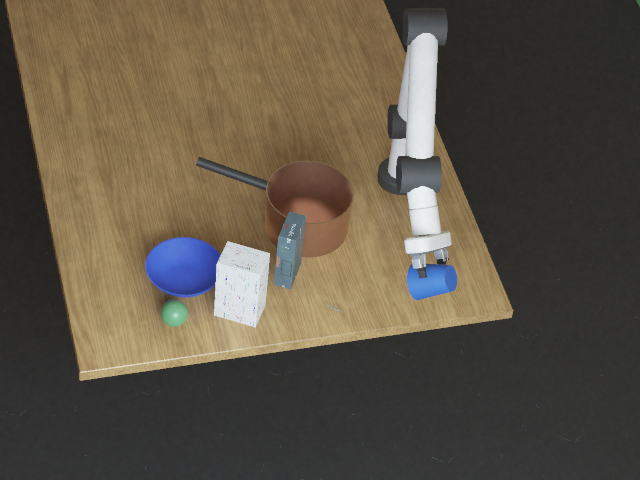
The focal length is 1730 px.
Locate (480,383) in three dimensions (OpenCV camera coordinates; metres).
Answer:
(0.423, 0.378, 4.551)

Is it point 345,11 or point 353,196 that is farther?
point 345,11

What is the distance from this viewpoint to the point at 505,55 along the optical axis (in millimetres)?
5451

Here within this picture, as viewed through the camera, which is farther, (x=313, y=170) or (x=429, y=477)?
(x=429, y=477)

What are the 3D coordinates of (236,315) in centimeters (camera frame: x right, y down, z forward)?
(-18.2, 16.5, 377.5)

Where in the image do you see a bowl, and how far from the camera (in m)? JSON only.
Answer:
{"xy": [183, 266], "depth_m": 3.883}

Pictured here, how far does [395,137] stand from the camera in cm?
396.9

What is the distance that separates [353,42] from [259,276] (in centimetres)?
101.1

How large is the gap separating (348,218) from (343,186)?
9.4 cm

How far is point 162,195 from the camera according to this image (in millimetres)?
4032

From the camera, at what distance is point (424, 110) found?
12.097 ft

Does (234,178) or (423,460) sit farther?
(423,460)

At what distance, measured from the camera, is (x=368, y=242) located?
156.87 inches

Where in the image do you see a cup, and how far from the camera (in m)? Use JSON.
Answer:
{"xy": [433, 281], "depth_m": 3.659}

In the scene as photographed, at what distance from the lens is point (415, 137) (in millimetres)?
3674

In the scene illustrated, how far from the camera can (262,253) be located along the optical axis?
3700 mm

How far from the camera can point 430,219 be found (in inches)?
144.04

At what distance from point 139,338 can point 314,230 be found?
0.464 m

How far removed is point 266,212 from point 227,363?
2.354ft
